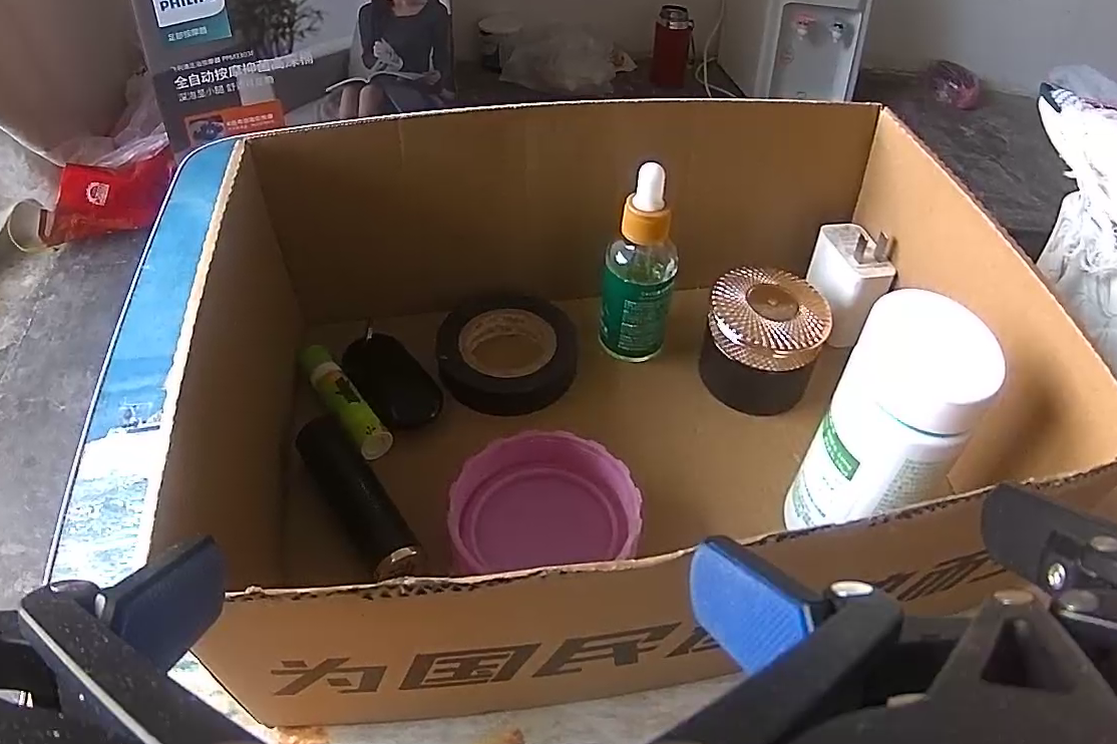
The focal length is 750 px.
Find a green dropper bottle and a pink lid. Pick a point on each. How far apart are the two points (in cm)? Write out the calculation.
Green dropper bottle: at (642, 277), depth ~ 33.4 cm
Pink lid: at (541, 510), depth ~ 30.8 cm
Offset across the image ~ 11.3 cm
Depth offset = 33.4 - 30.8 = 2.6 cm
Distance = sqrt(offset across the image**2 + depth offset**2) = sqrt(11.3**2 + 2.6**2) = 11.6 cm
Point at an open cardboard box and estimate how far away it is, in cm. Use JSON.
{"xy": [552, 663], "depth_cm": 21.5}
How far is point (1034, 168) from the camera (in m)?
1.398
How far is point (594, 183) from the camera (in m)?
0.353
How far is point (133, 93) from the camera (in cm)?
143.5
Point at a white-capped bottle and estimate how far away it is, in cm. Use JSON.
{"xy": [894, 407], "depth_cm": 21.5}
